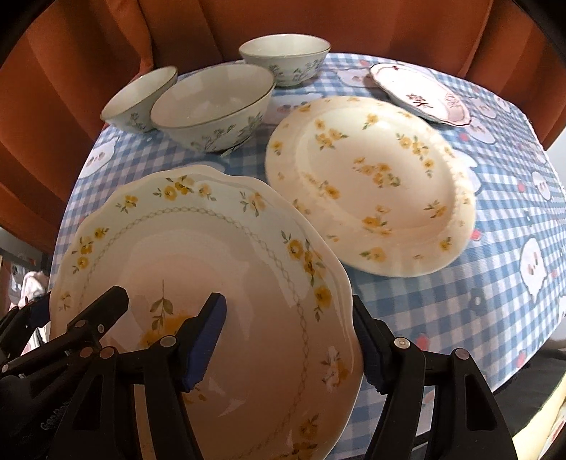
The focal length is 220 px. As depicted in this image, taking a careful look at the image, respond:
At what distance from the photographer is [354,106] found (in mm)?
207

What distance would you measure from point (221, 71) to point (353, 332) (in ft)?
0.883

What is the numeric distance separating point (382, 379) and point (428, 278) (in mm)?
138

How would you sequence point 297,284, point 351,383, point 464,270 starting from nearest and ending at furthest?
1. point 351,383
2. point 297,284
3. point 464,270

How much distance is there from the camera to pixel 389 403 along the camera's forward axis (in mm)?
42

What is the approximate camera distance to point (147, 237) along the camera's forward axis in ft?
0.424

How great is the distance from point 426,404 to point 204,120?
0.353 metres

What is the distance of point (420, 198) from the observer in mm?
180

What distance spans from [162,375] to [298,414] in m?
0.067

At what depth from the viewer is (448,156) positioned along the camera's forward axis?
0.175 meters

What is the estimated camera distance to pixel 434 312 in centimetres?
14.7

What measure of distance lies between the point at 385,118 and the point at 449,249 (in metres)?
0.156

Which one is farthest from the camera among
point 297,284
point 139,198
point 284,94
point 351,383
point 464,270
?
point 284,94

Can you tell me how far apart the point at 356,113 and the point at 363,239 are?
0.151 metres

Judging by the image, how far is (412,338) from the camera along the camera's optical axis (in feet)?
0.459

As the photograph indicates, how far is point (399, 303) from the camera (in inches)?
6.03

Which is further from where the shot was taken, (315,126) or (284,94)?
(284,94)

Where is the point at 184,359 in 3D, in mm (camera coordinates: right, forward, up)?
(-34, 61, -44)

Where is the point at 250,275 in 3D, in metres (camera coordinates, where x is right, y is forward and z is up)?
(-0.017, 0.117, -0.024)

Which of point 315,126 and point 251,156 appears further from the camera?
point 251,156

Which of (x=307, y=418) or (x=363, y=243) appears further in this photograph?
(x=363, y=243)

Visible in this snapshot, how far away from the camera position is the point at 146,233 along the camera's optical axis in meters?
0.129

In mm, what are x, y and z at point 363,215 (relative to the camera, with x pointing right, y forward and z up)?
(67, 175, 12)
